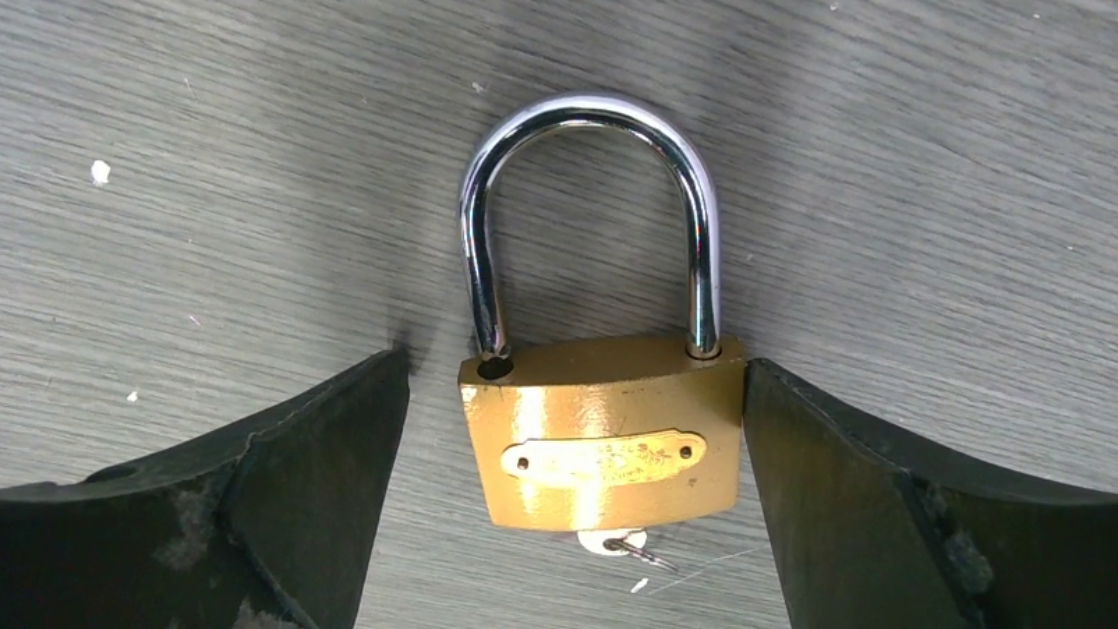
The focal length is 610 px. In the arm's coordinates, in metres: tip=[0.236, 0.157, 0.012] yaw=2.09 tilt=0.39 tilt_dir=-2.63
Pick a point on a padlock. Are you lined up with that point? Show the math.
Padlock: pixel (605, 416)
Going straight down, the gripper lands at: (569, 364)
Gap right in the image ≈ 0.009 m
Gap up in the image ≈ -0.003 m
Image right, in the arm's axes = (cos(yaw), sin(yaw)) = (cos(2.09), sin(2.09)) = (-0.496, 0.868)
Image up, in the arm's axes = (-sin(yaw), cos(yaw)) = (-0.868, -0.496)
Move = gap right × image right + gap up × image up = 0.009 × (-0.496, 0.868) + (-0.003) × (-0.868, -0.496) = (-0.002, 0.009) m
New position = tip + move = (0.236, 0.157) + (-0.002, 0.009) = (0.234, 0.166) m
Distance to move = √((-0.002)² + 0.009²) = 0.009 m
Lined up (within 0.02 m)? 0.009 < 0.02, so yes
